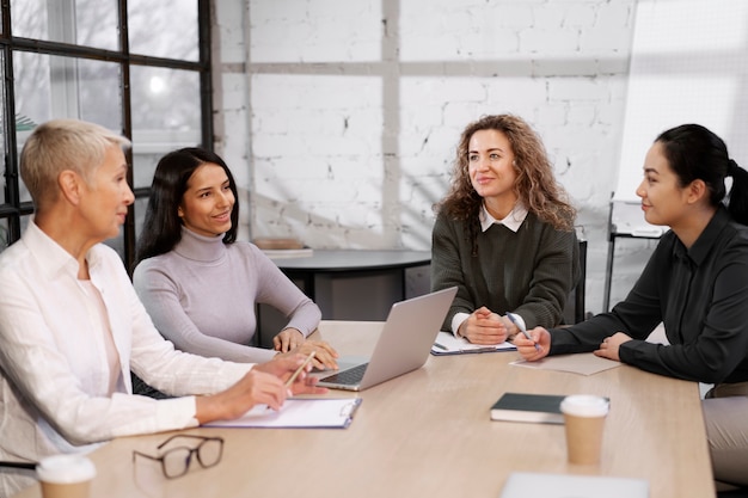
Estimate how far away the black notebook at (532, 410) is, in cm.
181.7
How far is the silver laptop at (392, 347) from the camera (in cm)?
209.8
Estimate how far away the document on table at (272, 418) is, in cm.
183.4
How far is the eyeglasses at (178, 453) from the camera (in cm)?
160.5
